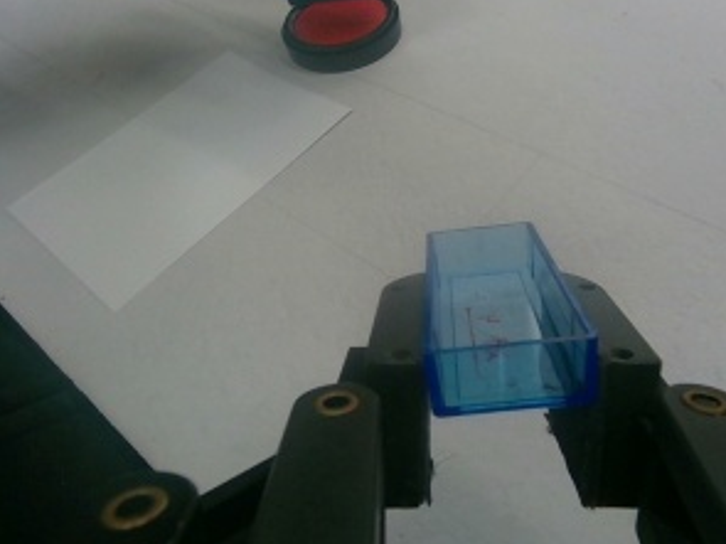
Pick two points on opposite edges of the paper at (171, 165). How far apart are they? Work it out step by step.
Physical span ~ 14.6 cm
Edges: (61, 260), (276, 77)
Span in pixels = sqrt((276 - 61)**2 + (260 - 77)**2) = 282 px
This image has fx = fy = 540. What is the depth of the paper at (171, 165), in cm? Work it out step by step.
Depth = focal length * physical span / span in pixels = 540 * 14.6 / 282 = 28.0 cm
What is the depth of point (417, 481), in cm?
7.9
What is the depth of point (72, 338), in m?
0.22
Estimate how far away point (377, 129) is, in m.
0.27
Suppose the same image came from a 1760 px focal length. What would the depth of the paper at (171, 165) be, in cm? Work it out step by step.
Depth = focal length * physical span / span in pixels = 1760 * 14.6 / 282 = 91.1 cm
